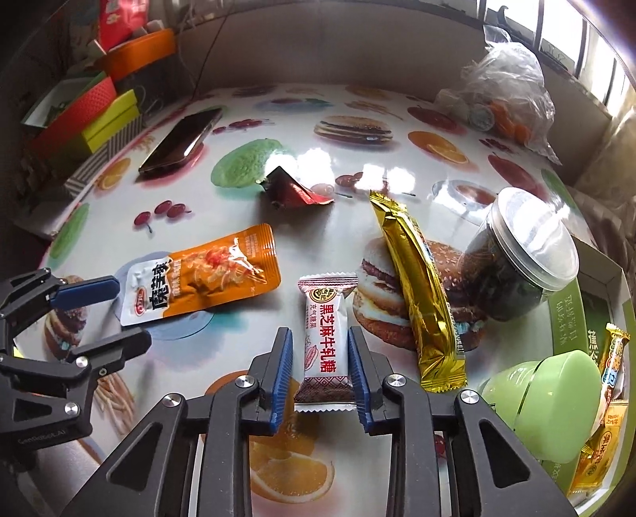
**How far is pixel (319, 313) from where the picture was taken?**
I'd estimate 4.6 inches.

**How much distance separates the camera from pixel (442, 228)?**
That's 6.7 inches.

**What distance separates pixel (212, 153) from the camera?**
About 9.4 inches.

